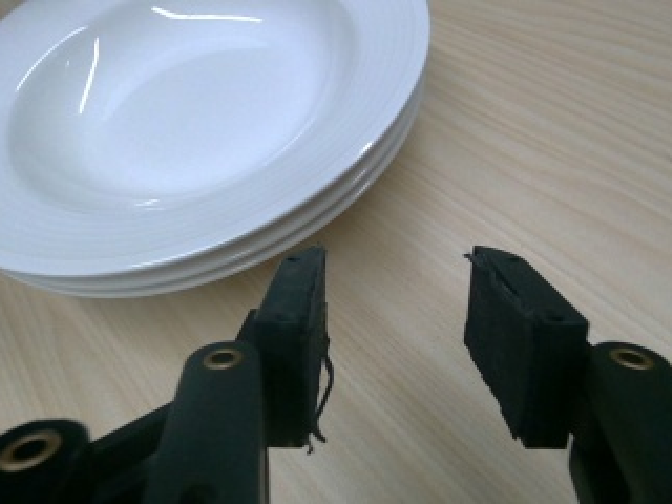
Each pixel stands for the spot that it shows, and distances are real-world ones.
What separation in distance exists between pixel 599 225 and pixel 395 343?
0.311 ft

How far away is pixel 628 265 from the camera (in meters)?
0.17

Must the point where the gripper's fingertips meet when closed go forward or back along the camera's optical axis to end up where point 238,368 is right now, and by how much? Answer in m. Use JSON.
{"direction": "back", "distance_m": 0.043}

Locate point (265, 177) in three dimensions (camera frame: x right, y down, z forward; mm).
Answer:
(-24, -26, 160)

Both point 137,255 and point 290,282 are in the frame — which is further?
point 137,255

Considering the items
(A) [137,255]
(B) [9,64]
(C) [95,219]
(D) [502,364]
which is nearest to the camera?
(D) [502,364]

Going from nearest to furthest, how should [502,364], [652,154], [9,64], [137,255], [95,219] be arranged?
[502,364]
[137,255]
[95,219]
[652,154]
[9,64]

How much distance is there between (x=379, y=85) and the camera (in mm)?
170

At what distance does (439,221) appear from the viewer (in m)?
0.19

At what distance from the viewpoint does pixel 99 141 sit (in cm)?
22.8

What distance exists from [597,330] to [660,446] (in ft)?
0.39

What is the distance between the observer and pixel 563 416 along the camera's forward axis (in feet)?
0.24

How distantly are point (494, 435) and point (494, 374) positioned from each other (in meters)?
0.07

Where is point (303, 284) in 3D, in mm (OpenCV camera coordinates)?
(-6, 6, 85)

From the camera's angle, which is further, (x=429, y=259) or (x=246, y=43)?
(x=246, y=43)

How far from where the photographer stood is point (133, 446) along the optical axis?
0.215 feet

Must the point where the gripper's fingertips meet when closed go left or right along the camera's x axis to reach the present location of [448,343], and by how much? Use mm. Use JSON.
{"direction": "right", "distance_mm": 26}

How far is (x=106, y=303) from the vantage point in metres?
0.20

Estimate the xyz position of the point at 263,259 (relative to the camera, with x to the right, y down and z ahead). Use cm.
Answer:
(-2.4, 0.2, 15.4)

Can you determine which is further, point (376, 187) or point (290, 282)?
point (376, 187)

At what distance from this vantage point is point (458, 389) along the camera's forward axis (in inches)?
6.06

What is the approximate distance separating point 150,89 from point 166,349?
0.14 m

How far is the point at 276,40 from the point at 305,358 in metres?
0.21

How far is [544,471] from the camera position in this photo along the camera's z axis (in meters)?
0.14

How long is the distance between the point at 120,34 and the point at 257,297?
168mm

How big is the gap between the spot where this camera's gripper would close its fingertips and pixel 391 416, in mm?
64

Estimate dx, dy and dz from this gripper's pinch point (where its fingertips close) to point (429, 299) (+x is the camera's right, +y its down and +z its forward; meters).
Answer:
(0.021, 0.012, 0.061)
